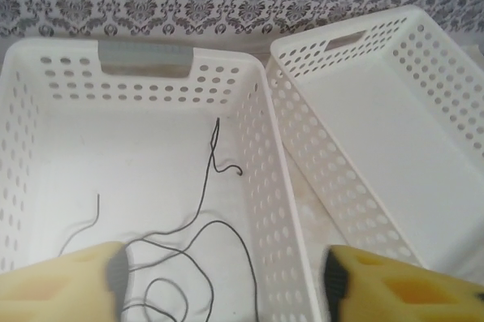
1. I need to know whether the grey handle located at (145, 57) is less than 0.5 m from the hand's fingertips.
yes
